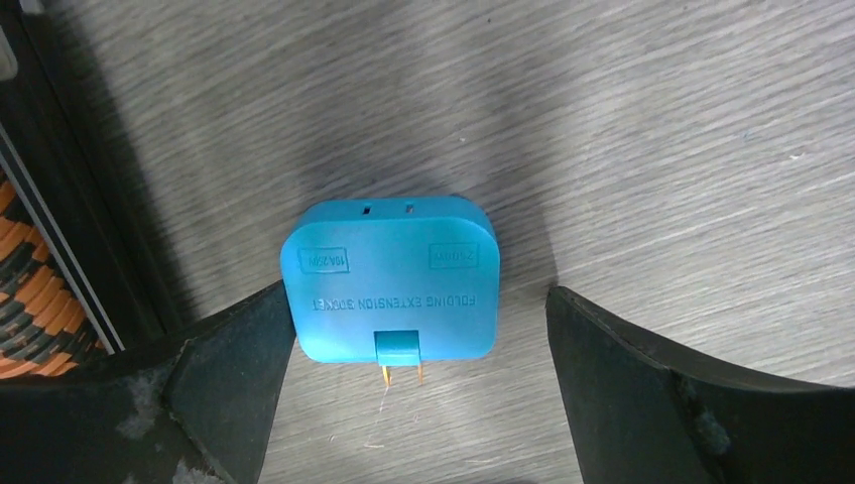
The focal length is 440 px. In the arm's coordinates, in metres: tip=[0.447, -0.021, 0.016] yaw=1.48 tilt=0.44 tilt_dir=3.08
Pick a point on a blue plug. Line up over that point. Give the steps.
Blue plug: pixel (390, 259)
Where the gripper would land: (420, 292)
Error right in the picture ≈ -0.008 m
Error up in the picture ≈ 0.020 m
Picture right, in the arm's axes = (cos(yaw), sin(yaw)) = (cos(1.48), sin(1.48)) = (0.091, 0.996)
Picture up, in the arm's axes = (-sin(yaw), cos(yaw)) = (-0.996, 0.091)
Move = error right · picture right + error up · picture up = -0.008 · (0.091, 0.996) + 0.020 · (-0.996, 0.091) = (-0.021, -0.006) m
New position = tip + move = (0.447, -0.021) + (-0.021, -0.006) = (0.426, -0.027) m
Distance to move = √((-0.021)² + (-0.006)²) = 0.022 m
Lined up already (within 0.02 m)? 0.022 ≥ 0.02, so no
